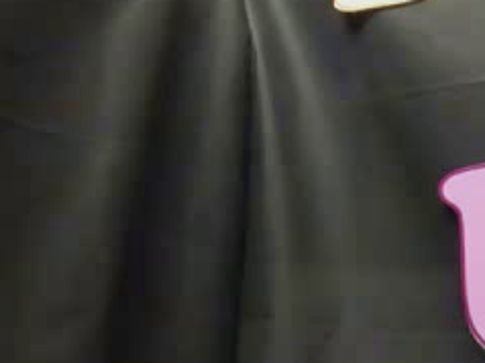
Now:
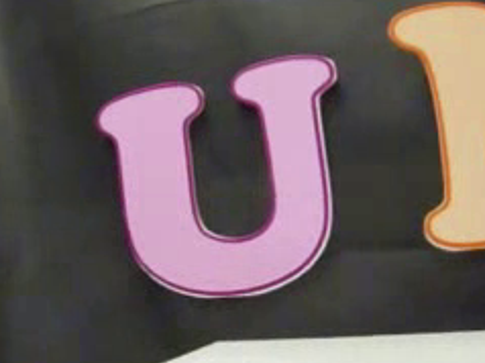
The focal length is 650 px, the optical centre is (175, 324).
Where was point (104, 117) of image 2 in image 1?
[448, 187]
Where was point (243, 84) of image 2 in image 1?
out of view
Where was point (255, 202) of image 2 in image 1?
out of view
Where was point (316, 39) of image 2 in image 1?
out of view
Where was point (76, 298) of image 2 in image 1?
out of view
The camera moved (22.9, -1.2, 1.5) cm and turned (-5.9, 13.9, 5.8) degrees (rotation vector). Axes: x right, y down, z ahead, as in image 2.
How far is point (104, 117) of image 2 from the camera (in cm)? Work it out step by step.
Match in image 1: (448, 187)
Lens distortion: too large to triangulate
Estimated depth ≈ 79.8 cm
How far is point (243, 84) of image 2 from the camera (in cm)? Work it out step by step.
Match in image 1: out of view, so can't triangulate
Estimated depth ≈ 69.7 cm
